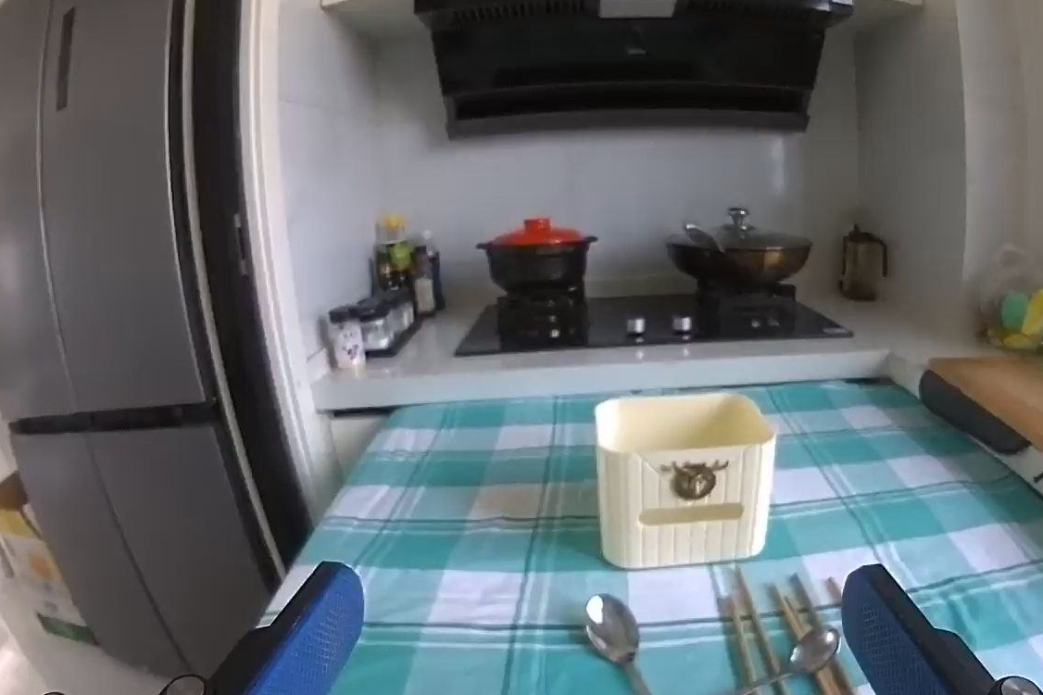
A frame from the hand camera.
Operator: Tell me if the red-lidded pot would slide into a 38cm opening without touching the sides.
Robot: yes
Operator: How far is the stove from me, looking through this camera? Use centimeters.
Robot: 112.8cm
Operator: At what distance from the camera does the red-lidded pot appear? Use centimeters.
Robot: 108.8cm
